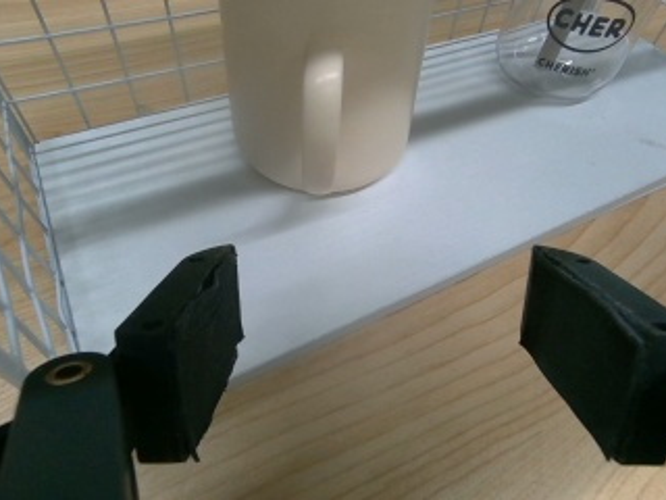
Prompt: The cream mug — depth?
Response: 13.3 cm

